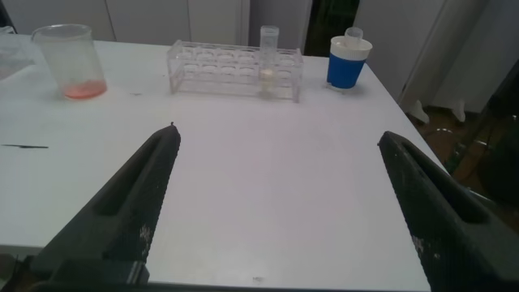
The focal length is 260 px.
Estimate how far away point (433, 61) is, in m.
1.522
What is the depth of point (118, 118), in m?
0.417
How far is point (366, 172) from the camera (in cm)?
35.8
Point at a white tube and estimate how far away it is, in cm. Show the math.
Position in the image: (269, 55)
Edge pixels: (267, 98), (269, 26)
Span in the image = sqrt((269 - 267)^2 + (98 - 26)^2) = 72 px
True span: about 12.4 cm
Depth = focal length * true span / span in the image = 260 * 12.4 / 72 = 44.8 cm
